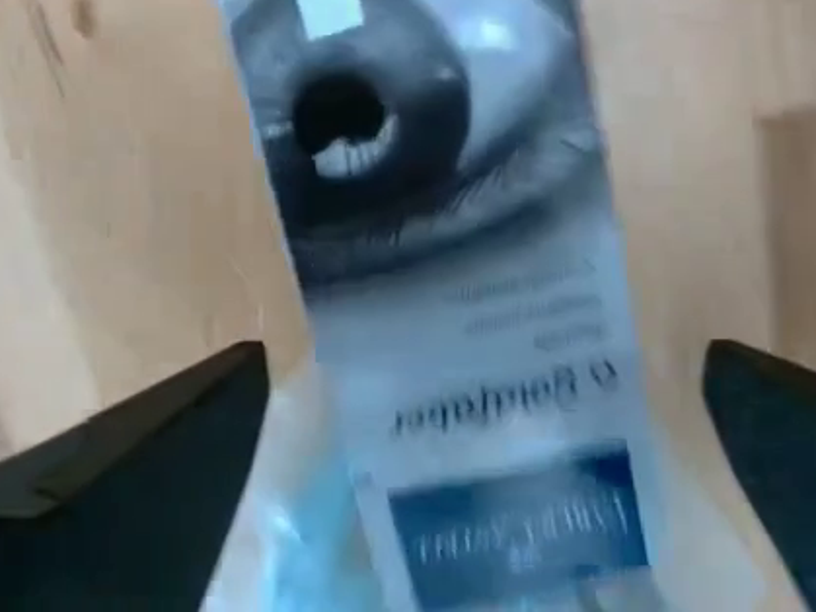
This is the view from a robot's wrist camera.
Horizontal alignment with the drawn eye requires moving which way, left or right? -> left
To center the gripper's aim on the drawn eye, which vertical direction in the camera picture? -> up
